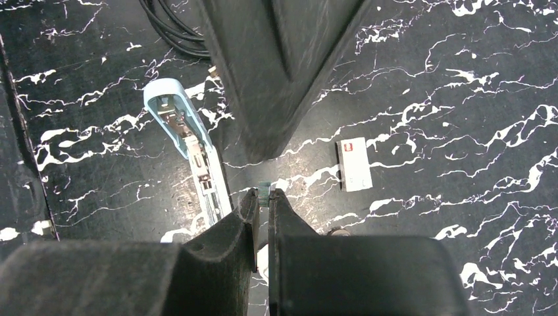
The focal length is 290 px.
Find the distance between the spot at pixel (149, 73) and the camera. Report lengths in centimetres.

31.2 centimetres

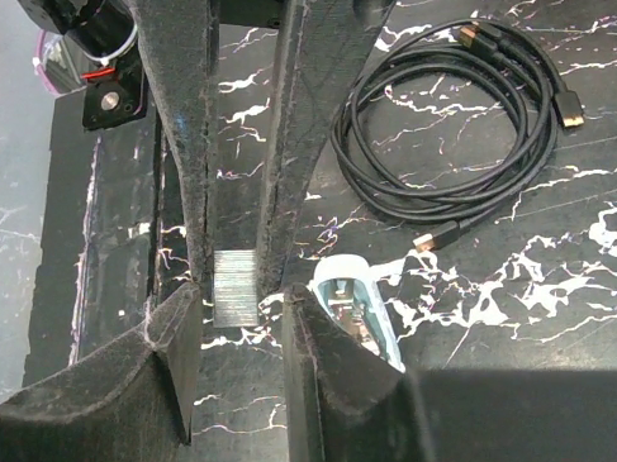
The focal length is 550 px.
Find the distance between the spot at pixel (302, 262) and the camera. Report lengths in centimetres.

40.5 centimetres

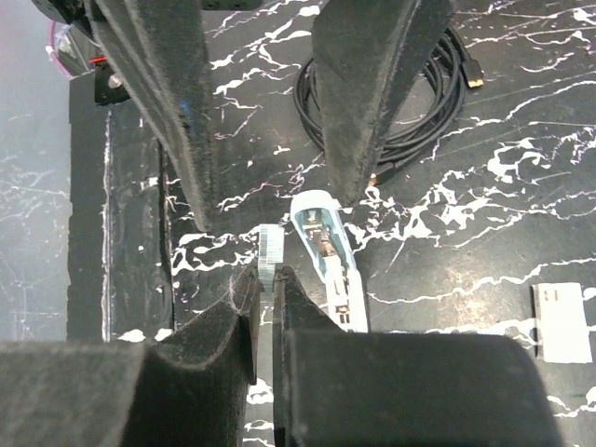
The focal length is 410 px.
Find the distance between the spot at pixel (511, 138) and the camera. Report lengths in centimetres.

34.4 centimetres

